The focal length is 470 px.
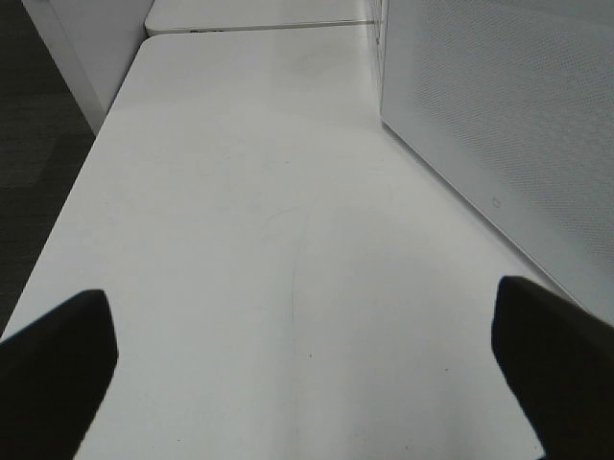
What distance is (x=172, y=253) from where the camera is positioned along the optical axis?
1.503ft

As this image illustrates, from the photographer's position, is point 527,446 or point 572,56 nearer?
point 572,56

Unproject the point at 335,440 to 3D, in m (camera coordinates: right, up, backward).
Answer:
(0.021, -0.164, -0.339)

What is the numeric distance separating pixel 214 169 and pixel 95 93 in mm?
196

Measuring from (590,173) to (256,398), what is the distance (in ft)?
0.940

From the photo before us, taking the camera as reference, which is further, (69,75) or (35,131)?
(35,131)

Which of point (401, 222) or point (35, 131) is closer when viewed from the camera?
point (401, 222)

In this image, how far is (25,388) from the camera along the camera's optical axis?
0.282 feet

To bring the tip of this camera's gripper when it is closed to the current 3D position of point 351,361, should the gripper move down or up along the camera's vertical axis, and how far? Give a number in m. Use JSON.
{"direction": "down", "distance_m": 0.089}

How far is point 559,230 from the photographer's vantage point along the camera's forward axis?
0.370 metres

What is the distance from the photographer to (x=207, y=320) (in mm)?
407

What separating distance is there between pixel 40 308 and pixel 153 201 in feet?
0.475

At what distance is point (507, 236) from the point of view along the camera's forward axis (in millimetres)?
435

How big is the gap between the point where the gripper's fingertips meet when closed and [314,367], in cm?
27.0

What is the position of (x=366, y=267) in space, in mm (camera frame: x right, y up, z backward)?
(55, -54, -430)

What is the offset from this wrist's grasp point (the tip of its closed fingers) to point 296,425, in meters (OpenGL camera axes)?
(-0.006, -0.126, -0.226)

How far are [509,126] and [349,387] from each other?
0.778ft

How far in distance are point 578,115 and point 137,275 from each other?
14.97 inches

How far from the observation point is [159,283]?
1.433ft

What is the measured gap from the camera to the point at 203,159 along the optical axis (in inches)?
21.39

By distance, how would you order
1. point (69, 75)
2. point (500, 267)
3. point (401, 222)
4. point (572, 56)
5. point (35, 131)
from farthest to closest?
point (35, 131) > point (69, 75) > point (401, 222) > point (500, 267) > point (572, 56)

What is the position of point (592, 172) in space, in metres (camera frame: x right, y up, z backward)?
(0.193, 0.024, -0.321)

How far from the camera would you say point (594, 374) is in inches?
3.34

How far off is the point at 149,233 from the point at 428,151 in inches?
11.68

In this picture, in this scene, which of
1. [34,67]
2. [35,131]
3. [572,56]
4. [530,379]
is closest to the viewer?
[530,379]

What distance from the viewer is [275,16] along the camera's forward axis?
2.443ft

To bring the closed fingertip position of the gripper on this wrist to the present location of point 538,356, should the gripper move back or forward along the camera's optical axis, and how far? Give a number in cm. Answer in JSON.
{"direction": "back", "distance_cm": 1.8}
